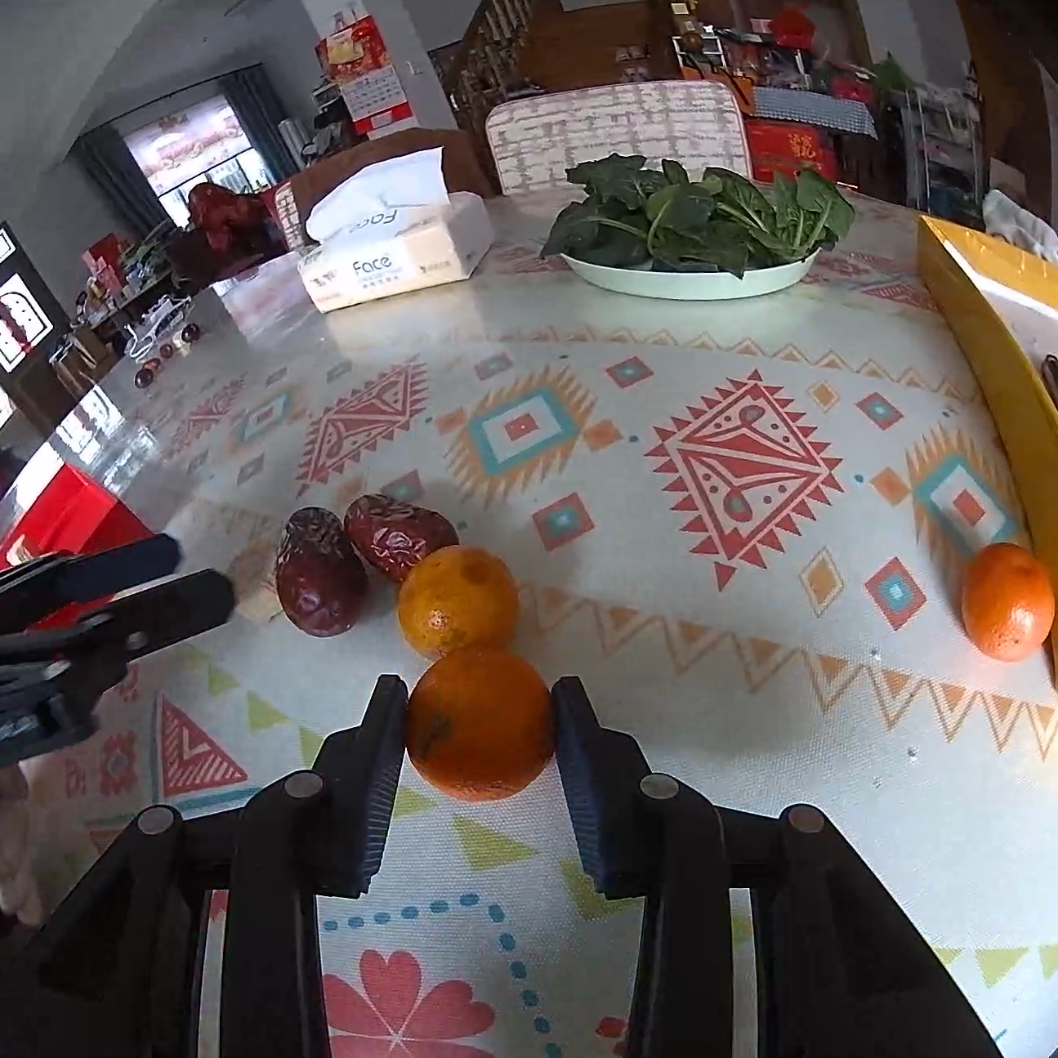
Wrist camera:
Query: Claim one: the tissue box seen at [407, 248] is longer than the orange seen at [479, 720]. Claim two: the tissue box seen at [407, 248] is shorter than the orange seen at [479, 720]. Which one can be accepted, claim one or claim two?
Result: Claim one.
Query: If the tissue box seen at [407, 248] were set centered on the dark fruit seen at [320, 573], would some of the dark fruit seen at [320, 573] still show around it when seen from above?
Result: No.
Query: If a tool must reach the dark fruit seen at [320, 573] from the side facing the orange seen at [479, 720], is that right or left, from the camera's view?
Result: Right.
Query: Between the claim that the orange seen at [479, 720] is further left than the dark fruit seen at [320, 573] and the claim that the dark fruit seen at [320, 573] is further left than the orange seen at [479, 720], which is correct, the second claim or the first claim?
Result: The second claim.
Query: Would the orange seen at [479, 720] need a longer hook than the dark fruit seen at [320, 573] to pull it in to the camera?
Result: No.
